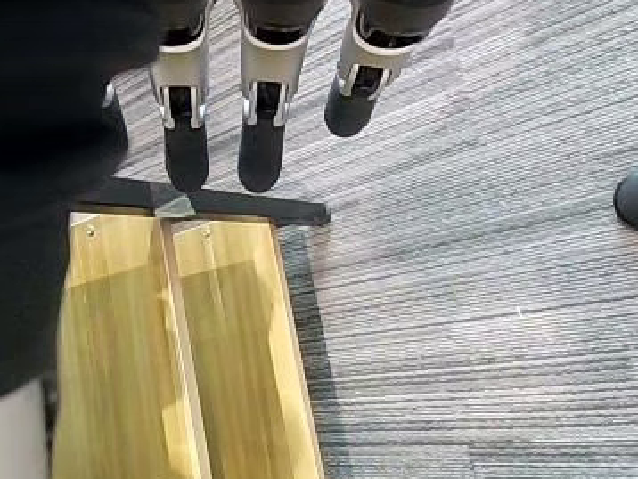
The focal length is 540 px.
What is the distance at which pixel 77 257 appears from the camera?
19.01 inches

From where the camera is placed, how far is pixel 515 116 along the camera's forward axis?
0.582m

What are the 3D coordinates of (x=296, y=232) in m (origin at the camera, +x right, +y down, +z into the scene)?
(-0.031, -0.010, 0.706)

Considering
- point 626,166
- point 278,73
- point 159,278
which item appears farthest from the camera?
point 626,166

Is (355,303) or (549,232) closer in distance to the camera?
(549,232)

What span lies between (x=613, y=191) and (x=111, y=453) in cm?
51.4

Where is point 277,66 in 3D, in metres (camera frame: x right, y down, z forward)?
(-0.011, -0.044, 0.134)

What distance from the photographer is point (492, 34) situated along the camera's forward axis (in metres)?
0.590

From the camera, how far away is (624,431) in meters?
0.548

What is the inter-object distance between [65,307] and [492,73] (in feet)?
1.619

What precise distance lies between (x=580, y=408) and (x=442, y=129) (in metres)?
0.303

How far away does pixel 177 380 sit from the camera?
44.4 cm

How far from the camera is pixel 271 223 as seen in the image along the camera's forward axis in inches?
23.94

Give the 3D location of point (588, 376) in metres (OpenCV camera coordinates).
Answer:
(0.246, 0.126, 0.560)

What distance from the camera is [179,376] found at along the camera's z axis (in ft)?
1.461

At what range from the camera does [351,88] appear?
15.2 centimetres

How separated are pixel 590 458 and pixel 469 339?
143mm

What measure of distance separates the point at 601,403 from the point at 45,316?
0.593 m

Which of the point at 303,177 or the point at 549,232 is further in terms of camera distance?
the point at 303,177

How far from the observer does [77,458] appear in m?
0.481

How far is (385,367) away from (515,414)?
136mm

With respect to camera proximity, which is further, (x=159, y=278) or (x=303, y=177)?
(x=303, y=177)

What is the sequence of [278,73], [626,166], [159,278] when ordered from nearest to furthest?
[278,73]
[159,278]
[626,166]
